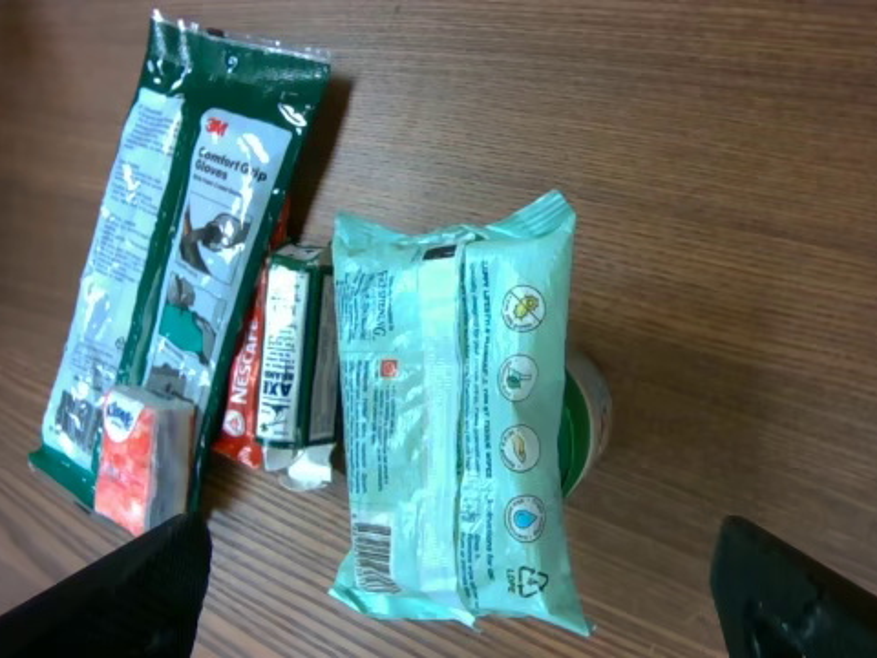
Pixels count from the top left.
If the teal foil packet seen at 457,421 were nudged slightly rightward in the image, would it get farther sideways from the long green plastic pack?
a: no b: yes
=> b
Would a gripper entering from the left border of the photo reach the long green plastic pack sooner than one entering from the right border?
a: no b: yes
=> b
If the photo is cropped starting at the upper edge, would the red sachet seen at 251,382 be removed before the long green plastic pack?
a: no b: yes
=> a
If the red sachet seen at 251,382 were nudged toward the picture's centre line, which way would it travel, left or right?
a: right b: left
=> a
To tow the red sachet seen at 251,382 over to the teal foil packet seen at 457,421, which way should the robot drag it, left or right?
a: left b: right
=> b
